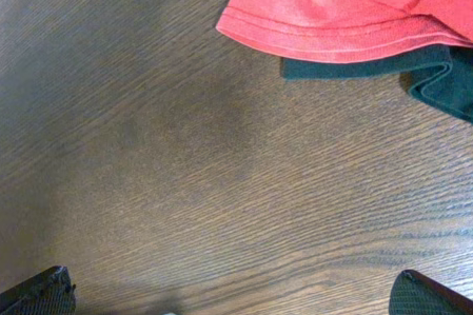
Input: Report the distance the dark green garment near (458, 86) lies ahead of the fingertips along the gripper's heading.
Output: Around 11.6 cm
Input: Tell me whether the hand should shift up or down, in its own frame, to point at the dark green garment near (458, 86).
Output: Up
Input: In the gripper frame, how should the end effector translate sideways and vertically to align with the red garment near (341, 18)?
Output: Right by 6.6 cm / up by 6.4 cm
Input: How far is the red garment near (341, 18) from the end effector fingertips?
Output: Around 17.8 cm
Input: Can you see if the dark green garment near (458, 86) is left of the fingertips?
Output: Nope
